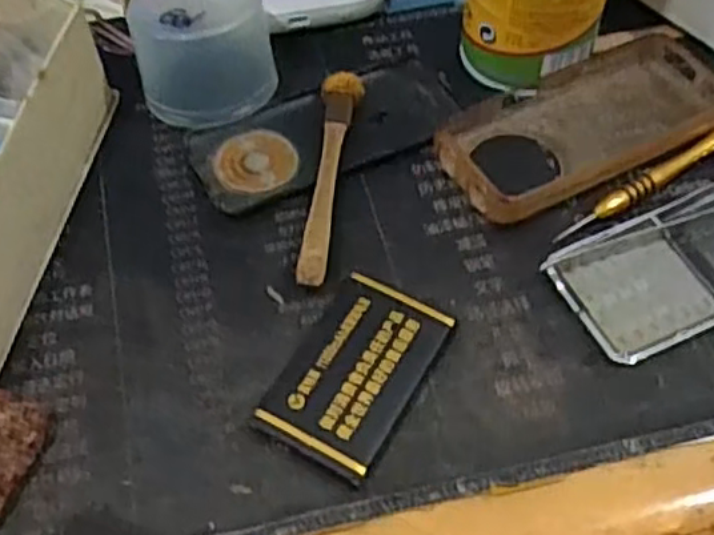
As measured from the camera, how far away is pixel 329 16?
1.467 feet

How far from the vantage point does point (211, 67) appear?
398 millimetres

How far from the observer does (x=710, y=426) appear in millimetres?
329

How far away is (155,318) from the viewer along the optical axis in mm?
355

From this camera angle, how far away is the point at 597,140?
409 mm

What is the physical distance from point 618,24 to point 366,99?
143mm

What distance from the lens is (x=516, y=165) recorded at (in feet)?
1.30

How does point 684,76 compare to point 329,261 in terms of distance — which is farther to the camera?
point 684,76

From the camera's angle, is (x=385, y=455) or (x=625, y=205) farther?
(x=625, y=205)

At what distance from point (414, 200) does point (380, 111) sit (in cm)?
5.2

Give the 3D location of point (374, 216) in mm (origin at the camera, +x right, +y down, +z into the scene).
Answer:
(8, -23, 383)

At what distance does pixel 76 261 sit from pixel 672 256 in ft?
0.83

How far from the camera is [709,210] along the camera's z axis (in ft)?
1.25

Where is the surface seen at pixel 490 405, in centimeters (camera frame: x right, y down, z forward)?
(5.1, 5.3, 33.2)

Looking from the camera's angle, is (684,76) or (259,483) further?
(684,76)

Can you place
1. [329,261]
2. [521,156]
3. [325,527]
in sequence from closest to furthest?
1. [325,527]
2. [329,261]
3. [521,156]

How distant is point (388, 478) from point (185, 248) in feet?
0.44

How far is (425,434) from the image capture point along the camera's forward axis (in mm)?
326

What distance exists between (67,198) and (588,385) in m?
0.24

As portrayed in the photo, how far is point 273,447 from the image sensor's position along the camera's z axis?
0.32 m

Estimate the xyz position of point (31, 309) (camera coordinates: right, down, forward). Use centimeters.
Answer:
(-13.5, 1.7, 35.8)

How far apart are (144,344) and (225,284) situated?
0.137 feet

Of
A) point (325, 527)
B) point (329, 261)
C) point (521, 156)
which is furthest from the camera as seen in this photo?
point (521, 156)
